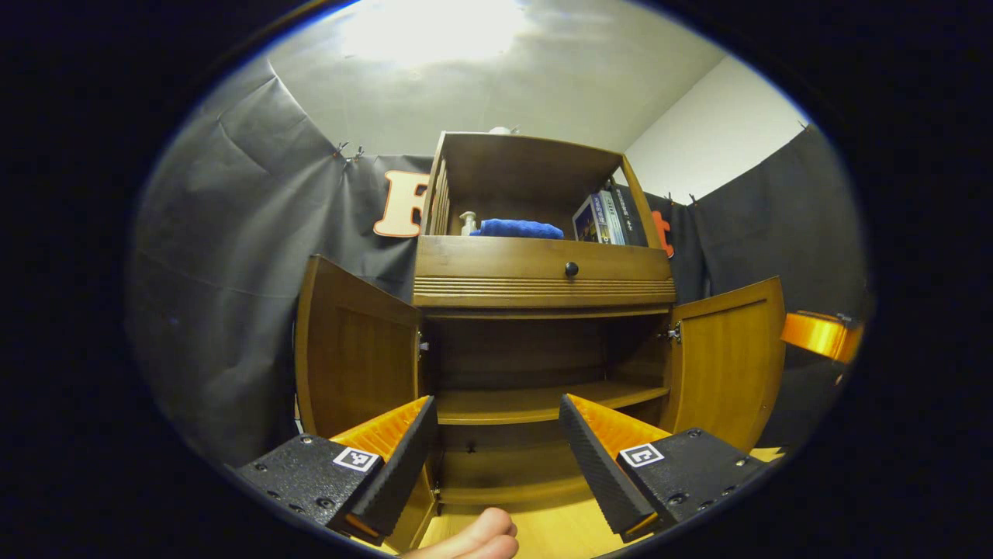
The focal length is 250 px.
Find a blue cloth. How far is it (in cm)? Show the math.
Location: (498, 227)
Opposite edges: (481, 227), (562, 230)
Span in the image = √((562 - 481)² + (230 - 227)²) = 81 px
Real span ≈ 16.7 cm
Depth = focal length · real span / span in the image = 250 · 16.7 / 81 = 51.5 cm
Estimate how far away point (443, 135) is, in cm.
57.1
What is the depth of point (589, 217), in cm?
68.2
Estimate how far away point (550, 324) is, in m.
0.744
